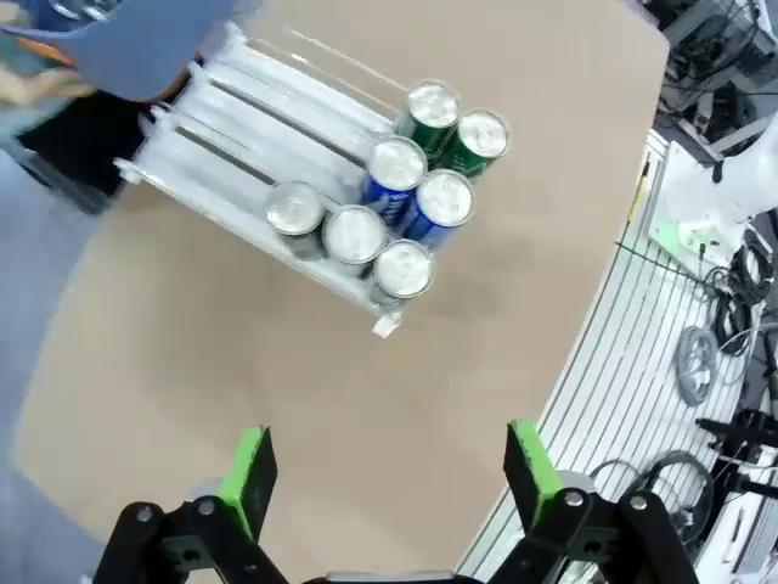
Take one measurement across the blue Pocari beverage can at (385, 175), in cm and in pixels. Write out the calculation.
Real size ≈ 4.7 cm
Edge pixels: (366, 165), (414, 191)
Apparent size = sqrt((414 - 366)^2 + (191 - 165)^2) = 55 px
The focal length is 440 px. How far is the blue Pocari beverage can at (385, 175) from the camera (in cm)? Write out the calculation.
Depth = focal length * real size / apparent size = 440 * 4.7 / 55 = 37.6 cm
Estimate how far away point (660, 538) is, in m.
0.08
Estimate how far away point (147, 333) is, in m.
0.46
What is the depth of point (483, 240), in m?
0.53
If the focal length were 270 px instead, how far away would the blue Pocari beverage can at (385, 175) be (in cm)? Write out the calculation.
Depth = focal length * real size / apparent size = 270 * 4.7 / 55 = 23.1 cm
